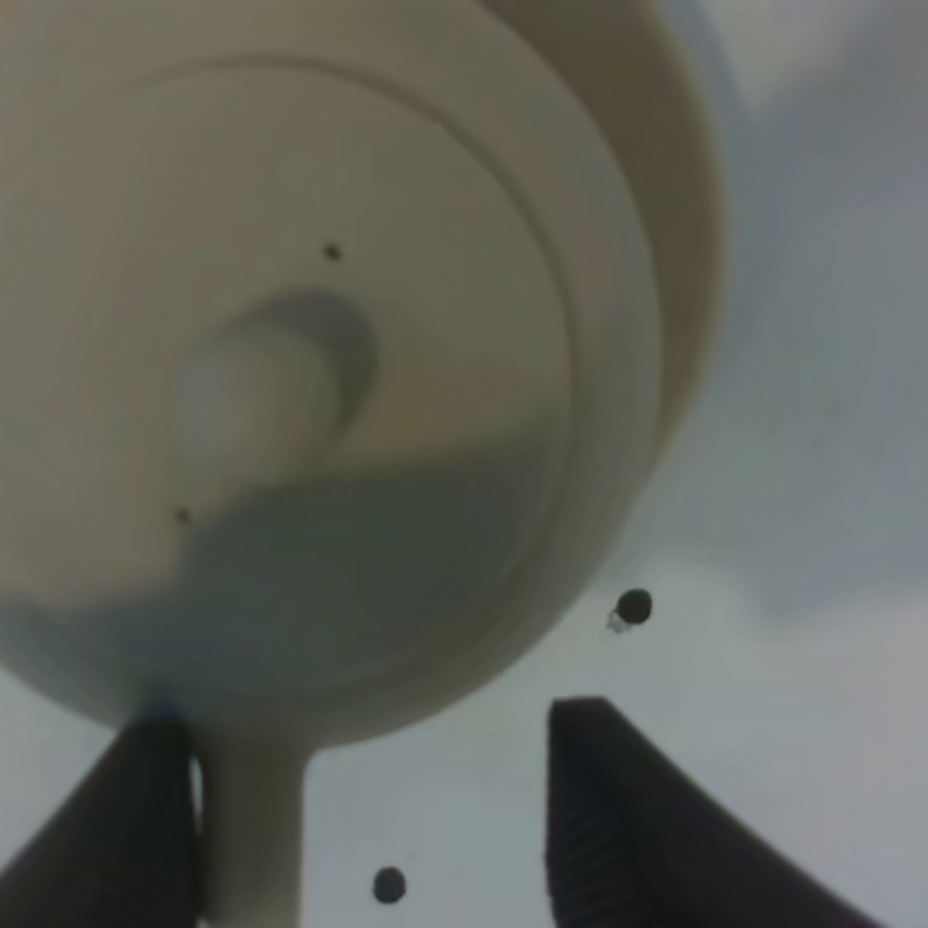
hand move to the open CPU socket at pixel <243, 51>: Not found
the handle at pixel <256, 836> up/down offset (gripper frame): Down: 0.2 in
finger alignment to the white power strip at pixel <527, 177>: White power strip not found
